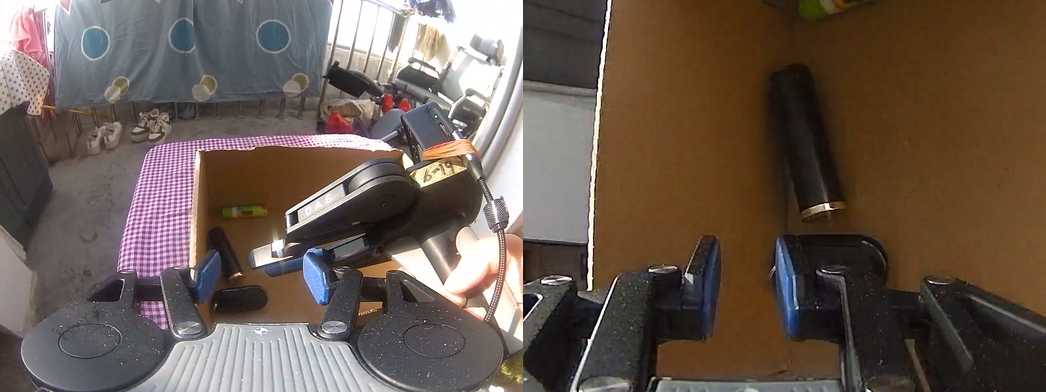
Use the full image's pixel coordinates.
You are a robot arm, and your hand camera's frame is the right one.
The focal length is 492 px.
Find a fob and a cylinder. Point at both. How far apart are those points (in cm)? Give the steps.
Fob: pixel (860, 250), depth ≈ 19.6 cm
Cylinder: pixel (808, 142), depth ≈ 22.0 cm
Offset in the image plane ≈ 4.9 cm
Depth offset = 22.0 - 19.6 = 2.4 cm
Distance = √(offset in the image plane² + depth offset²) = √(4.9² + 2.4²) = 5.5 cm
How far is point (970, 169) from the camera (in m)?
0.176
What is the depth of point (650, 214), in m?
0.190
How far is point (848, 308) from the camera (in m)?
0.080
